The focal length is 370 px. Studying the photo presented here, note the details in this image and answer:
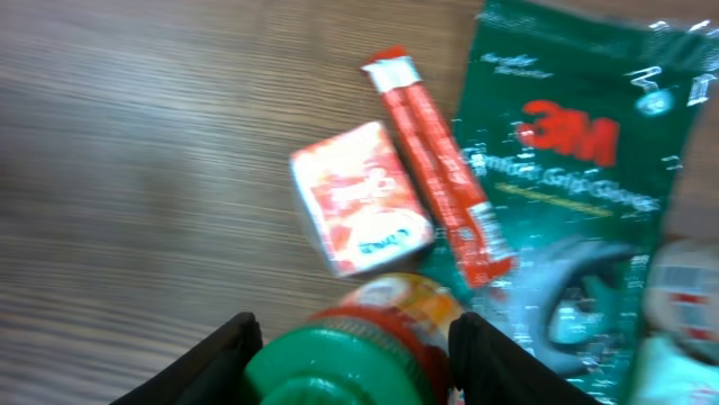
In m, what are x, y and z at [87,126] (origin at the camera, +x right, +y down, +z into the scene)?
(-0.176, -0.049, 0.231)

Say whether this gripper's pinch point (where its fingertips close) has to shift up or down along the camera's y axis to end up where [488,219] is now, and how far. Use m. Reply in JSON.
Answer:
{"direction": "up", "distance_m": 0.025}

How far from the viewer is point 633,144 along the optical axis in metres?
0.21

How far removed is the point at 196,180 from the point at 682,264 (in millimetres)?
297

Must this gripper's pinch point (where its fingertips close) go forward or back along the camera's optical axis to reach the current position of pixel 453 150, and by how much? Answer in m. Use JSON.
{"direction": "forward", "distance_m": 0.116}

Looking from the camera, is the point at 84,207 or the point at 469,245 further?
the point at 84,207

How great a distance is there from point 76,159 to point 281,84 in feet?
0.45

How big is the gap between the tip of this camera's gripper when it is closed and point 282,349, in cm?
2.6

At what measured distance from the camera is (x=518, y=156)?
0.703 ft

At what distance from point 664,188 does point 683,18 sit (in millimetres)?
127

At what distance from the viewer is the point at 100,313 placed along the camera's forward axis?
215mm

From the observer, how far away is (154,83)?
0.23 m

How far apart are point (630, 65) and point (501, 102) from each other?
80mm

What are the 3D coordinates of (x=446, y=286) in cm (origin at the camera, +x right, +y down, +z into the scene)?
(4.8, 4.6, 20.4)

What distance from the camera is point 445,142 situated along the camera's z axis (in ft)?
0.70

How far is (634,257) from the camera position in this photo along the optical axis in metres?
0.21

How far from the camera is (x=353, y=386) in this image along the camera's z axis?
0.07 m

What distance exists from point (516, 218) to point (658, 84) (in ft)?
0.39

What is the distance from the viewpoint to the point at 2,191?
0.23 meters

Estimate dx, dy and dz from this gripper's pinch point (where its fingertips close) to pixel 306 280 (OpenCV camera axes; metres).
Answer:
(-0.032, 0.012, 0.123)

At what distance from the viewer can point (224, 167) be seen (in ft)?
0.75

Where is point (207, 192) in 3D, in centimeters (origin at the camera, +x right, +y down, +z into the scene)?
(-9.6, -0.7, 22.6)

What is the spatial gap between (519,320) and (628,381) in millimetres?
67

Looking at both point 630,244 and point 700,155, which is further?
point 700,155
